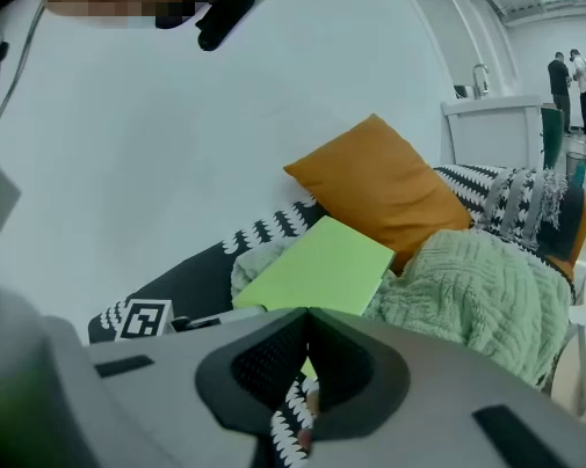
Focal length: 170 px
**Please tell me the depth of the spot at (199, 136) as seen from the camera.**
425mm

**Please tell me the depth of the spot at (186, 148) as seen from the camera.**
427mm

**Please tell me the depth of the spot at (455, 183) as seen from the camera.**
441mm

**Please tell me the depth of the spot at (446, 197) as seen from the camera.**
399mm

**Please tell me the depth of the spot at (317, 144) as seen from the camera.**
513mm

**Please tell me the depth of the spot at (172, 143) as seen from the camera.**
410mm

